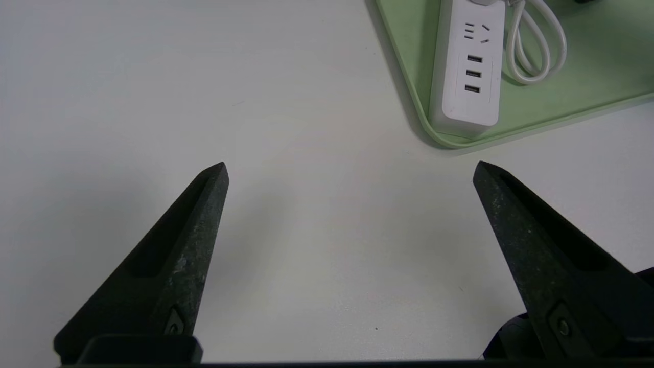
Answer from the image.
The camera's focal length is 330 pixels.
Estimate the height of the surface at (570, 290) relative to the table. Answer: It's 0.200 m up.
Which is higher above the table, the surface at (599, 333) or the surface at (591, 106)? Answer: It's the surface at (599, 333).
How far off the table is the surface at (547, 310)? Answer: It's 0.190 m up.
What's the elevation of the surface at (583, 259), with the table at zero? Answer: It's 0.196 m up.
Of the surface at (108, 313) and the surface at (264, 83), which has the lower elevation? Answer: It's the surface at (264, 83).
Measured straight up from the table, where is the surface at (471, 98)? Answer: Its height is 0.033 m.
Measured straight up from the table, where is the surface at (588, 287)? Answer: Its height is 0.203 m.
